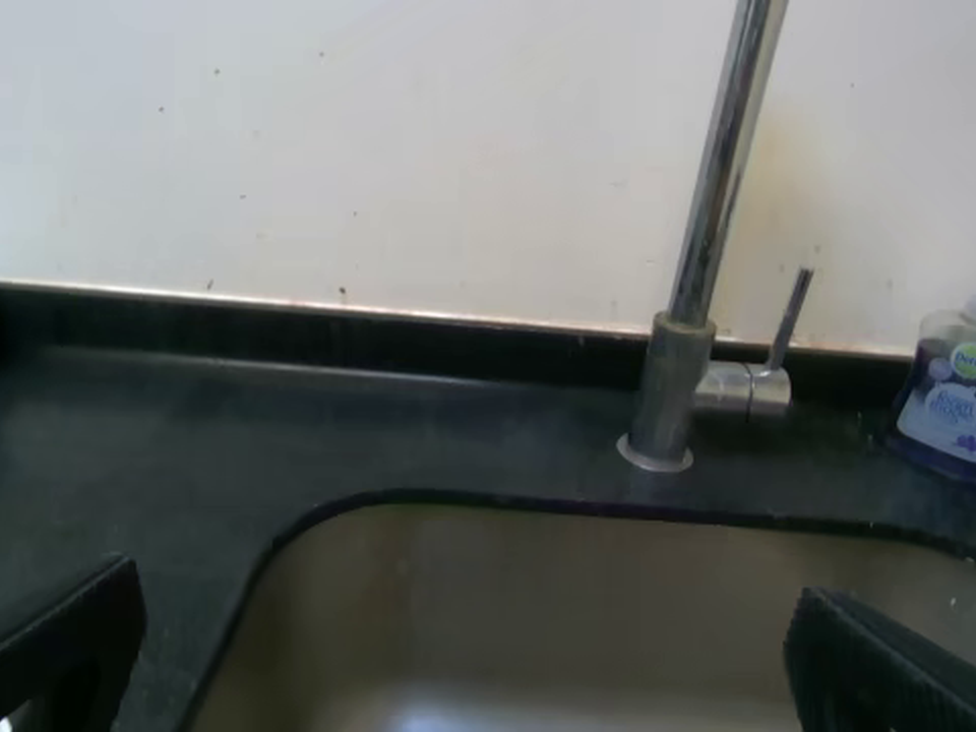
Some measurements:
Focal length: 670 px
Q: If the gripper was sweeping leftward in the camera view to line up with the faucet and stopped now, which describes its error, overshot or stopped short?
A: overshot
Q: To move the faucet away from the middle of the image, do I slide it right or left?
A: right
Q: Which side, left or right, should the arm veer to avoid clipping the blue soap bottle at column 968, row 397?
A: left
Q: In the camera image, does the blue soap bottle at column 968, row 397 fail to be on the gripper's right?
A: no
